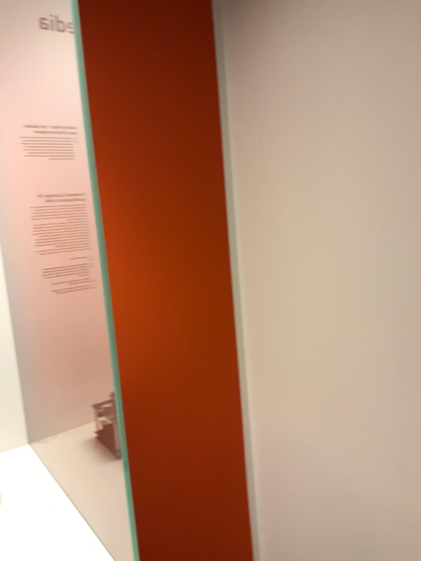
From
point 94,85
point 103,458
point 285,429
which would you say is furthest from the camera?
point 285,429

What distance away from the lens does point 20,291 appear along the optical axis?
3.50 ft

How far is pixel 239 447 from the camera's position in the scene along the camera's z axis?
5.02ft

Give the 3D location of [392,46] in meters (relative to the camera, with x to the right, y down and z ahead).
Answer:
(0.38, -0.47, 0.96)

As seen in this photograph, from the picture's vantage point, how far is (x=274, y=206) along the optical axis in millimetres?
1297

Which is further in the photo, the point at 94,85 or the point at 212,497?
the point at 212,497

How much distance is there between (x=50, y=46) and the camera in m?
1.10

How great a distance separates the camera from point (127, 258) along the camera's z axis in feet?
4.09

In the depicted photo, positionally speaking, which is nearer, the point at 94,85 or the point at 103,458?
the point at 103,458

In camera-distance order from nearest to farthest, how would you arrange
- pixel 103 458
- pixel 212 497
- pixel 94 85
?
pixel 103 458 < pixel 94 85 < pixel 212 497

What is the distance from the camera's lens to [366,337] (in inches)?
43.7

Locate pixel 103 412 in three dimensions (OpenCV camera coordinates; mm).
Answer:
(-283, 366, 1233)

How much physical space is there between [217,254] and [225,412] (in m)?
0.51

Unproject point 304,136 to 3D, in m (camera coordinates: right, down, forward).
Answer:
(0.24, -0.35, 1.18)

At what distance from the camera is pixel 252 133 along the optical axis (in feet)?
4.34

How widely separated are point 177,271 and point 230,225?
23 cm

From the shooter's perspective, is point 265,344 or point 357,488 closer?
point 357,488

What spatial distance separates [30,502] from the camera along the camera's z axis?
2.80 feet

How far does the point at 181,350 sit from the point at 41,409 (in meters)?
0.42

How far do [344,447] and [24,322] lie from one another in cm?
86

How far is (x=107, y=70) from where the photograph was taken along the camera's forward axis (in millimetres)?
1178

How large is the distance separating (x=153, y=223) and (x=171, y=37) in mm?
514

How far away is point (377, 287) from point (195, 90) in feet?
2.49
